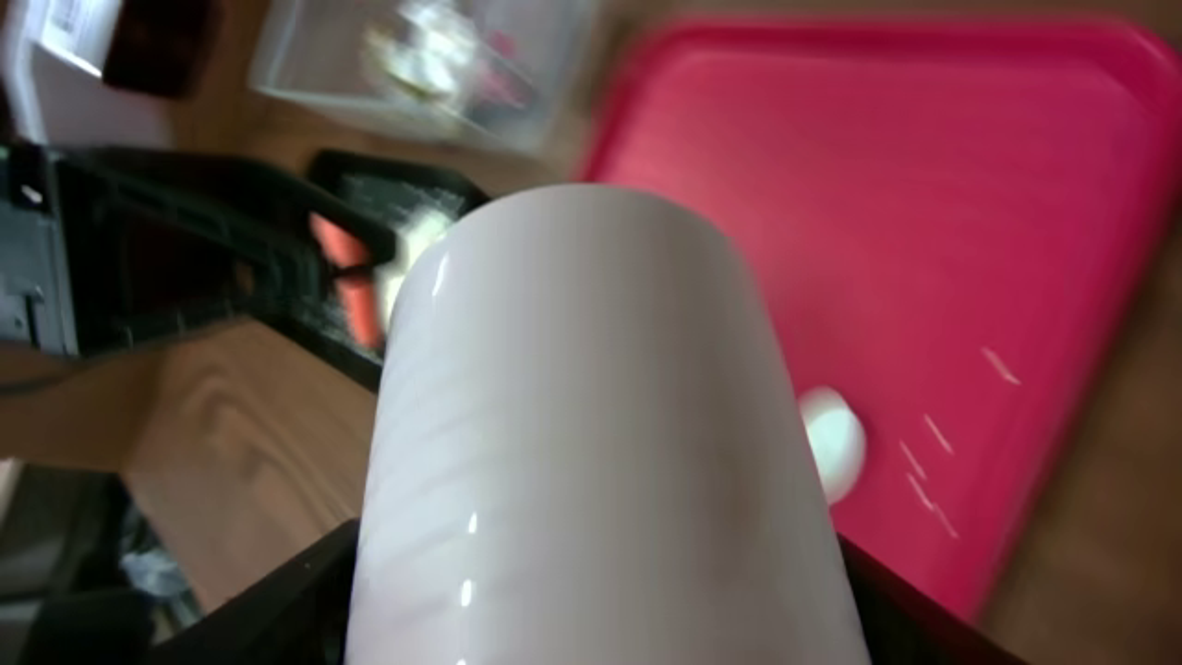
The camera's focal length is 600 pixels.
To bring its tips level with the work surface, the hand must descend 24.2 cm.
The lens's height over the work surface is 32.4 cm.
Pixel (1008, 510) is 1.7 cm above the work surface.
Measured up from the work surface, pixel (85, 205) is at 27.7 cm.
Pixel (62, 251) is 27.8 cm above the work surface.
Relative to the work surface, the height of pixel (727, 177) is 0.0 cm.
